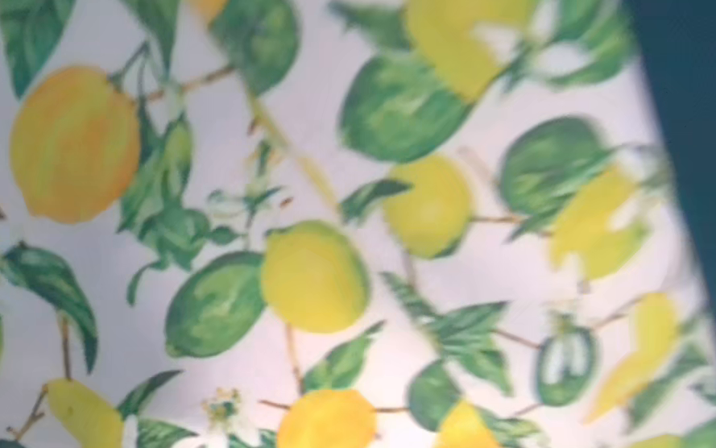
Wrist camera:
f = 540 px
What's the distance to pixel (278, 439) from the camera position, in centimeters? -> Approximately 12.3 centimeters.
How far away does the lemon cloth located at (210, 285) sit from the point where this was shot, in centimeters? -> 10.7 centimeters, roughly.
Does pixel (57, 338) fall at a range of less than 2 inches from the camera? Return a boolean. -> false
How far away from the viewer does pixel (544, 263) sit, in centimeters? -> Approximately 14.9 centimeters.
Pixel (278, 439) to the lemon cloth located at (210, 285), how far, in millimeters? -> Approximately 41 millimeters.
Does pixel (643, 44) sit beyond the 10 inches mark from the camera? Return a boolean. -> false
